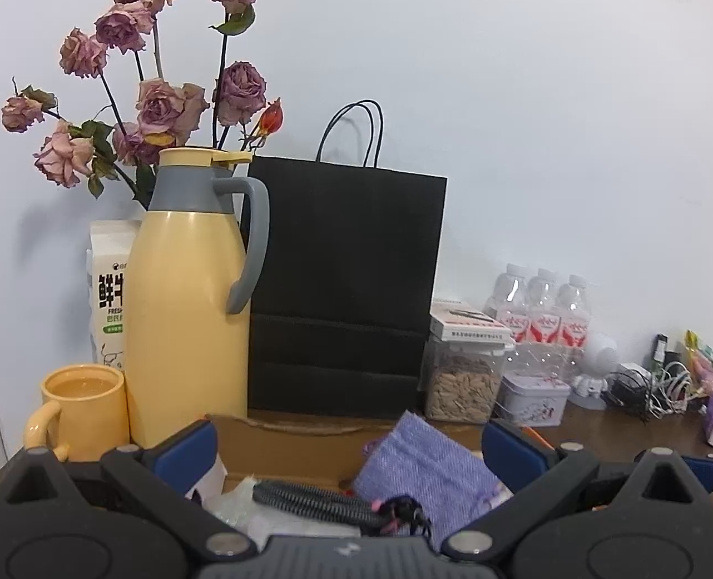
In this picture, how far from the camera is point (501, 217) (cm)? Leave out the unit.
64.4
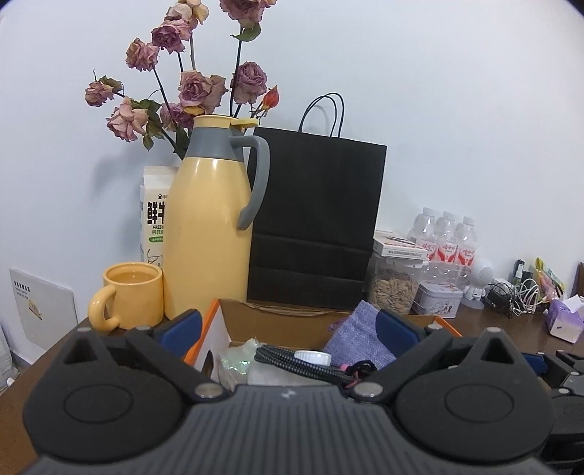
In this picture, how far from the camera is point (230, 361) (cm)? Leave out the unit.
25.3
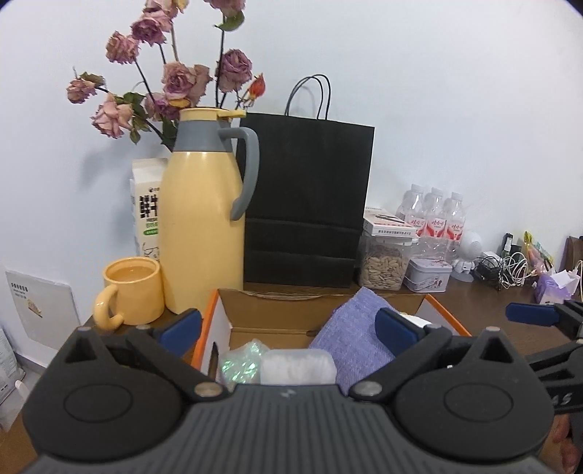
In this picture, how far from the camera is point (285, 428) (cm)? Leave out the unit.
4.4
